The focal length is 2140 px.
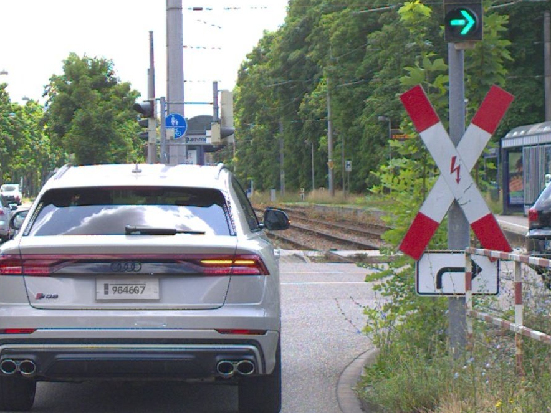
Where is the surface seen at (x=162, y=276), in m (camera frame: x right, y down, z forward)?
(-0.71, 0.44, 13.44)

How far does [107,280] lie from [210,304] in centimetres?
67

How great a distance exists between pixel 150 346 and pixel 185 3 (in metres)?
37.3

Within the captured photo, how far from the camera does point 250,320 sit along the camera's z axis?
43.9 feet

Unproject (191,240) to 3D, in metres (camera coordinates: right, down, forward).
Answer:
(-0.53, 0.21, 13.44)

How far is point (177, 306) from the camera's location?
43.3 ft

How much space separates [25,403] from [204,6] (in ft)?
120

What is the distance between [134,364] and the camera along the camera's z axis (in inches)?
525

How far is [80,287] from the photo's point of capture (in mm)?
13406

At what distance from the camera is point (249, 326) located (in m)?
13.4

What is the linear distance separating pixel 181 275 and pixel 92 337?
69 cm

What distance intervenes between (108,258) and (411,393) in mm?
2078

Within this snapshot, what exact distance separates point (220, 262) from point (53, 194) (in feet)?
4.05

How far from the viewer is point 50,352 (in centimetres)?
1332

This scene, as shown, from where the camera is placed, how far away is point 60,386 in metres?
13.9

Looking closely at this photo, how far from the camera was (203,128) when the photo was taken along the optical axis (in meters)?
50.1

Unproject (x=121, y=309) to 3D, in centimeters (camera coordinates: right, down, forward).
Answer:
(-96, 64, 1337)

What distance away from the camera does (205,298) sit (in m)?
13.4
